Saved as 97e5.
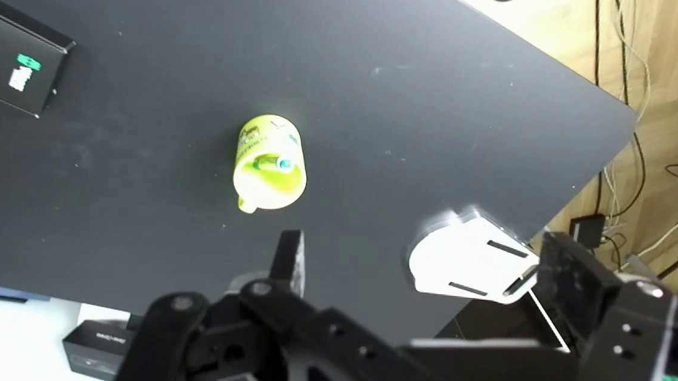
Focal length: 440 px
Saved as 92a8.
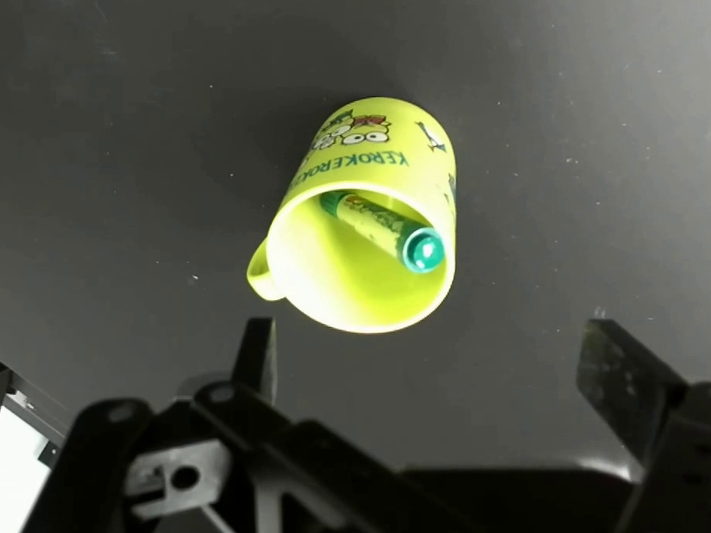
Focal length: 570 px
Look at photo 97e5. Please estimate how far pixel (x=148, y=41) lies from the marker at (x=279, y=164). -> 209 millimeters.
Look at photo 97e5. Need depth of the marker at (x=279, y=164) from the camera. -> 514 millimeters.
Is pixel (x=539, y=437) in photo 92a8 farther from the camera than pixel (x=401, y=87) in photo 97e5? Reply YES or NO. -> NO.
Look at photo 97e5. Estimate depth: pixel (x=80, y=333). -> 1034 millimeters.
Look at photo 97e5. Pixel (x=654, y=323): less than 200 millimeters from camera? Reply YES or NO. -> YES.
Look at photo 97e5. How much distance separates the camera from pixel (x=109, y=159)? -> 600 millimeters.
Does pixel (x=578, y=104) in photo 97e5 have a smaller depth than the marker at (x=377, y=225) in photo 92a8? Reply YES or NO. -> NO.
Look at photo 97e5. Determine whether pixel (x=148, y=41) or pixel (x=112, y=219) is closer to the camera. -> Pixel (x=148, y=41).
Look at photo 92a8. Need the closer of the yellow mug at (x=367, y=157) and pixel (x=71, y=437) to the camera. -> Pixel (x=71, y=437).
